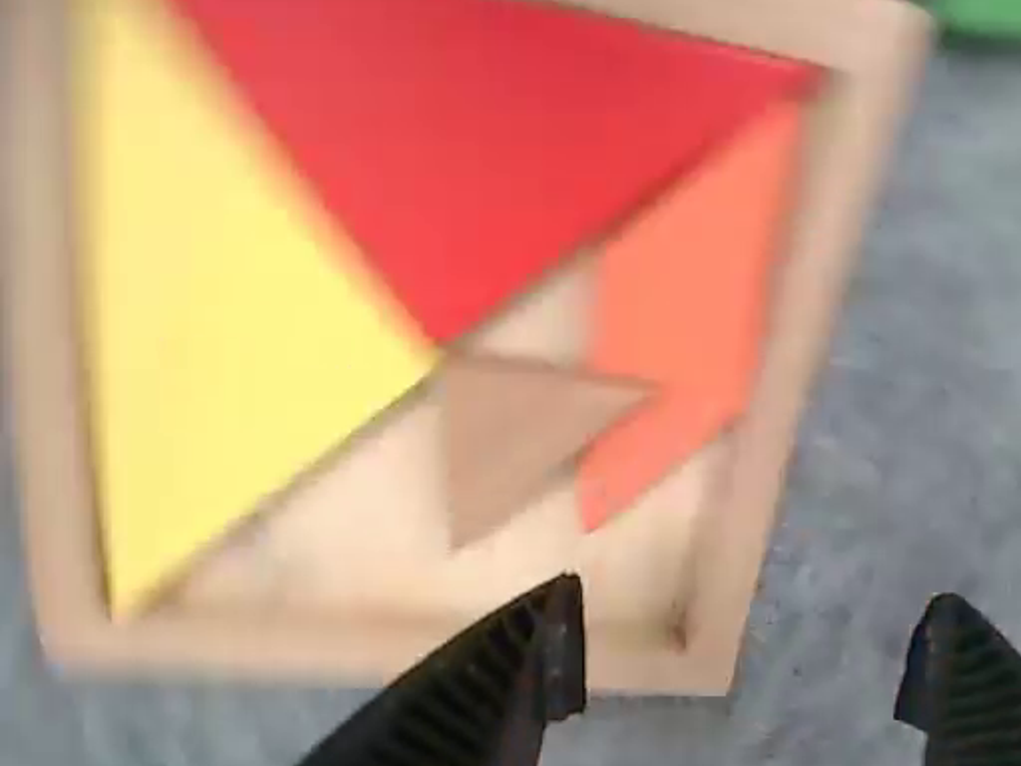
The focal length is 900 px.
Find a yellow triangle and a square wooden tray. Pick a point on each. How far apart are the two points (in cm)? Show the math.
Yellow triangle: at (202, 326), depth ≈ 14.3 cm
Square wooden tray: at (808, 368), depth ≈ 16.8 cm
Offset across the image ≈ 10.1 cm
Depth offset = 16.8 − 14.3 = 2.5 cm
Straight-line distance = √(offset across the image² + depth offset²) = √(10.1² + 2.5²) = 10.4 cm
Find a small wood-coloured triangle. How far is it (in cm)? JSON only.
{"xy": [509, 435], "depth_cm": 16.2}
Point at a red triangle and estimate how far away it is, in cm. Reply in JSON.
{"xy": [461, 148], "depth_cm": 13.9}
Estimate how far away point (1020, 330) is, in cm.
17.7
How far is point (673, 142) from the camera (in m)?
0.145
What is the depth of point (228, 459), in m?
0.154
